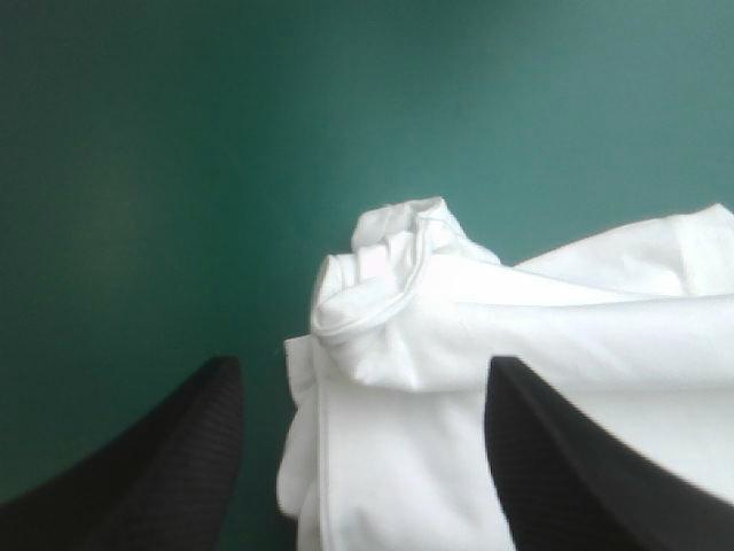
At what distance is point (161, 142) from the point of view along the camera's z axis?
274 millimetres

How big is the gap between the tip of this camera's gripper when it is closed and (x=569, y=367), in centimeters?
11.4

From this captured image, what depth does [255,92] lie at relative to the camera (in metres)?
0.285

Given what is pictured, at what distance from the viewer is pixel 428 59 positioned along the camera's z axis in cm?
29.4

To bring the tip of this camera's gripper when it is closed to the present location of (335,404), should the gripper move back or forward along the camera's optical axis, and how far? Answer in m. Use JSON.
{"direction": "forward", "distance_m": 0.091}

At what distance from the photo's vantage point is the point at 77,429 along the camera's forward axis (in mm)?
225

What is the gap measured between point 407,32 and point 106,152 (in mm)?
163

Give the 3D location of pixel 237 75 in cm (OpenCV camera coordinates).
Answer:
(-6.3, -8.7, 28.9)

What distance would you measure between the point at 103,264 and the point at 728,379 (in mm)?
255

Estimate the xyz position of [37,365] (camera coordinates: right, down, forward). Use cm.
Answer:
(-13.3, 4.8, 23.4)

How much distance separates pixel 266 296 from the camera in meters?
0.246

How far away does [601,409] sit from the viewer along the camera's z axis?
0.717 ft

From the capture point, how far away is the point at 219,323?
24.1 centimetres

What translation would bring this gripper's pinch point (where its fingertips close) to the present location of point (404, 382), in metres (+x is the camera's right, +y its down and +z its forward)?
(0.013, 0.014, 0.071)

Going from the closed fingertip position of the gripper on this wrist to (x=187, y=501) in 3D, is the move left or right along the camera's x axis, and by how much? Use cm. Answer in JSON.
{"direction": "left", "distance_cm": 2.8}

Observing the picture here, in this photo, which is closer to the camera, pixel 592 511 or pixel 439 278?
pixel 592 511

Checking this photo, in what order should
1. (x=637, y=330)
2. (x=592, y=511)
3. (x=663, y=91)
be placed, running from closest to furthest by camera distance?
1. (x=592, y=511)
2. (x=637, y=330)
3. (x=663, y=91)

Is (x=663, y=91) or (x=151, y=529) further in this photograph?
(x=663, y=91)

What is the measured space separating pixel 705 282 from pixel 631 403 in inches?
2.54

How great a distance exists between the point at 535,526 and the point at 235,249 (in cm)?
18.8

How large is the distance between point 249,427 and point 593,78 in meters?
0.234

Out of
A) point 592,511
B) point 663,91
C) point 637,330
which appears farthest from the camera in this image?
point 663,91

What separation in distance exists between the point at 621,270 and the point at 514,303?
0.059 metres

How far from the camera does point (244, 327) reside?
24.0 centimetres

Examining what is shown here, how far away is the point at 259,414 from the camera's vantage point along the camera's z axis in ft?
0.745

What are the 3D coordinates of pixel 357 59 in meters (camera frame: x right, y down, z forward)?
(-0.003, -0.097, 0.294)

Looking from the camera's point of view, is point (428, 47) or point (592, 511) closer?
point (592, 511)
